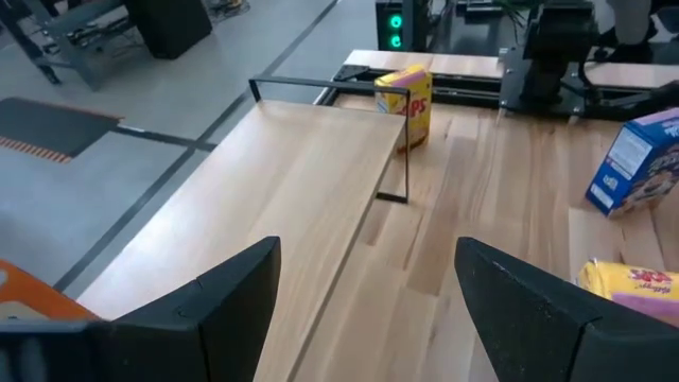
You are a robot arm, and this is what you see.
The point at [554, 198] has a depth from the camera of 46.0 centimetres.
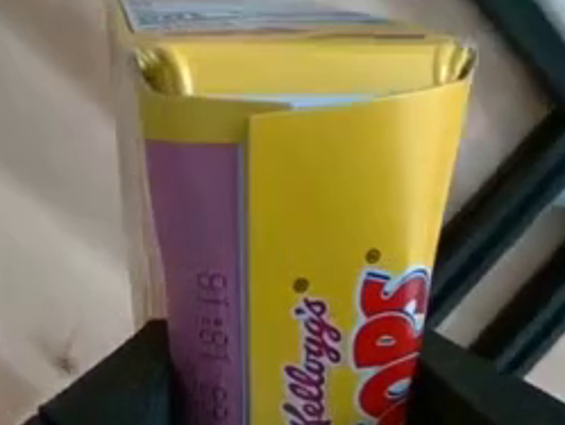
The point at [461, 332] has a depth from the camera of 35.3 centimetres.
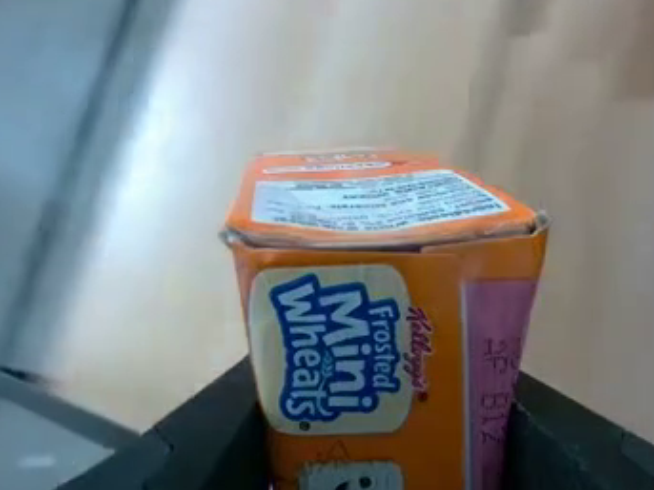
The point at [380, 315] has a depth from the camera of 7.8 centimetres.
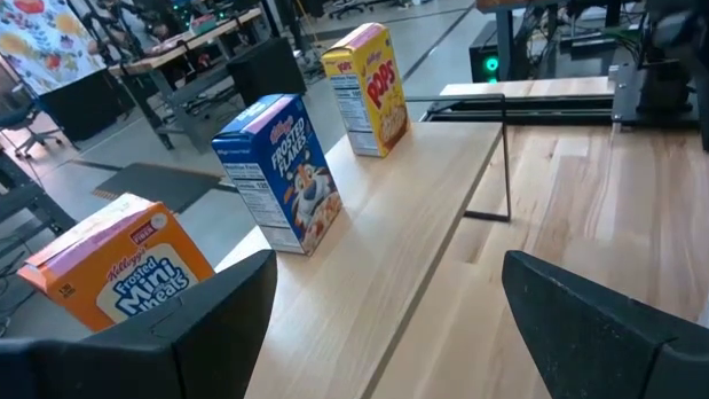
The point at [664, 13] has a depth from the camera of 26.9 centimetres.
